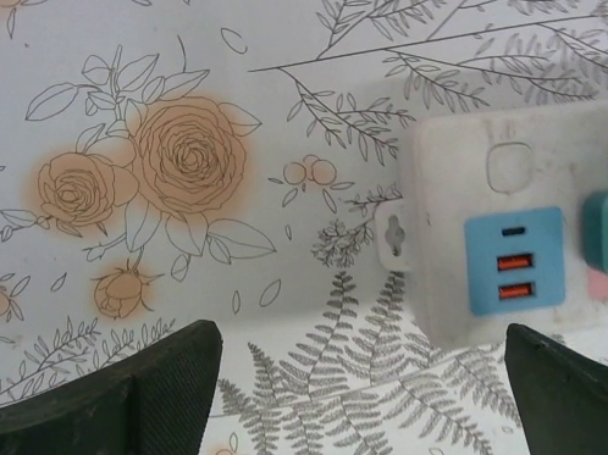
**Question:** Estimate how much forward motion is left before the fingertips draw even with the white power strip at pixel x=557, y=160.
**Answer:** roughly 4.6cm

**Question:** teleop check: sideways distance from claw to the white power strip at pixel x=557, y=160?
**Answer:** 6.3cm to the right

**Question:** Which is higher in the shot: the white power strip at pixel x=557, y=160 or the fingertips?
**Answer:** the white power strip at pixel x=557, y=160

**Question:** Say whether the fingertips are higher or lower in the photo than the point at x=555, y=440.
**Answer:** higher

